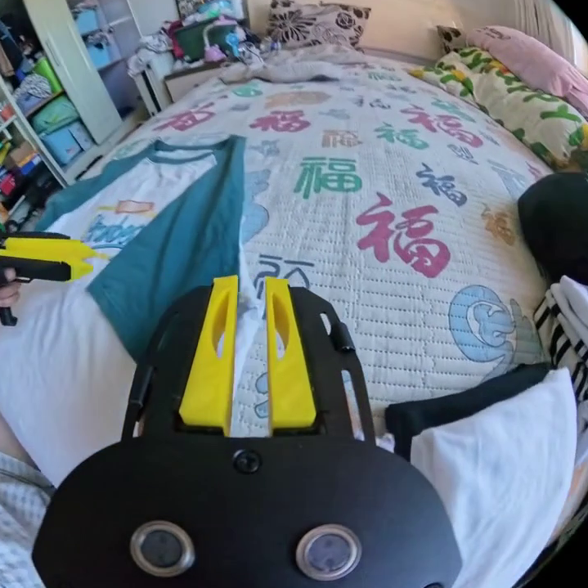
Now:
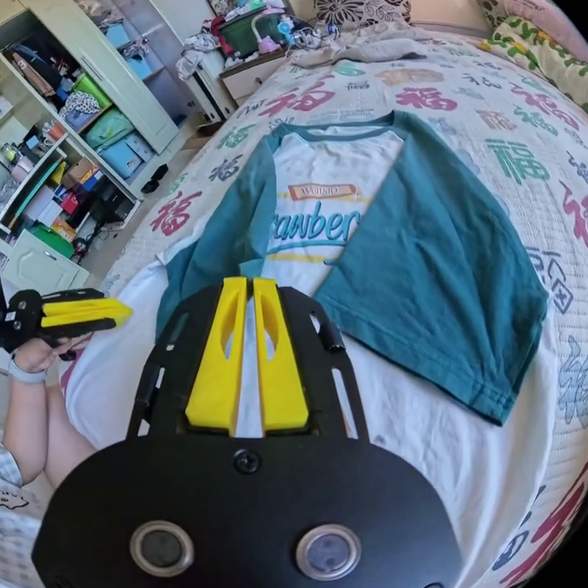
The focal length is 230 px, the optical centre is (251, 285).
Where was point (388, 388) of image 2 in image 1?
[108, 347]
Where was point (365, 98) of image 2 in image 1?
[232, 121]
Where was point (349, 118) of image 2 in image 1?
[200, 141]
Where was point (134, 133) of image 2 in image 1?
[78, 121]
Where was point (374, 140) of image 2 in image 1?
[195, 163]
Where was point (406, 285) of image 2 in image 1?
[140, 280]
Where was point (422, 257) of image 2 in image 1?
[161, 260]
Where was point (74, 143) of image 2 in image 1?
[19, 126]
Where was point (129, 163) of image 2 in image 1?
[69, 150]
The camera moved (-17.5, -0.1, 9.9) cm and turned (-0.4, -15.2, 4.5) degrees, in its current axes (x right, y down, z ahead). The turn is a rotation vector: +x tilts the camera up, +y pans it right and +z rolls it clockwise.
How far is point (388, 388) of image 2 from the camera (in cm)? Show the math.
Same point in image 1: (108, 347)
Lens distortion: too large to triangulate
Depth by eye ≈ 13.3 cm
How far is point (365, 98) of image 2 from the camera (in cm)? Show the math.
Same point in image 1: (232, 121)
Lens distortion: too large to triangulate
Depth by eye ≈ 31.5 cm
